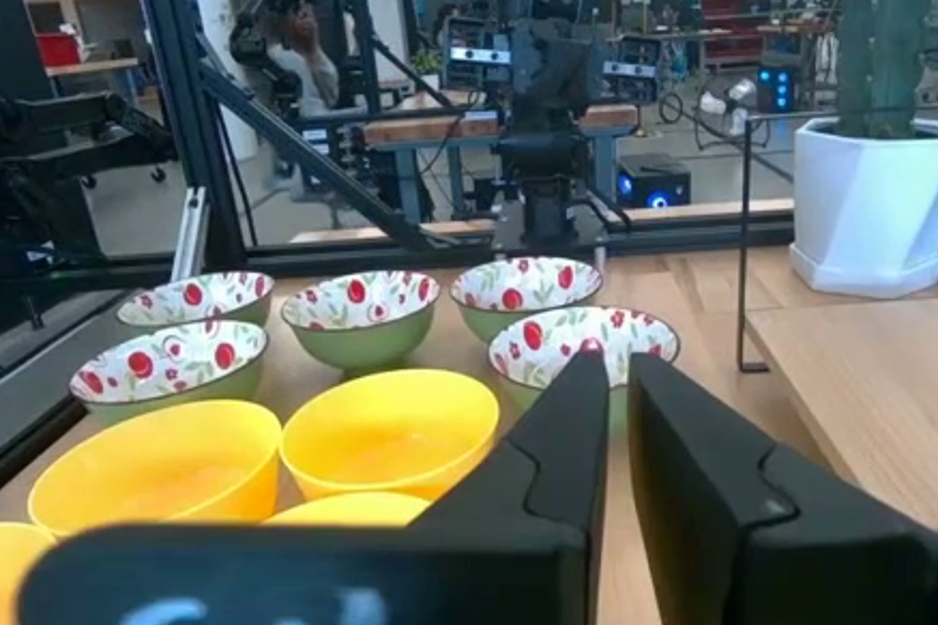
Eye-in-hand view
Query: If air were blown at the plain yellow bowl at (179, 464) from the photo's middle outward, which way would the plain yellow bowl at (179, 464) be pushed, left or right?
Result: left
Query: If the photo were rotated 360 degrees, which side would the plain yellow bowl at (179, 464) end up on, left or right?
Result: left
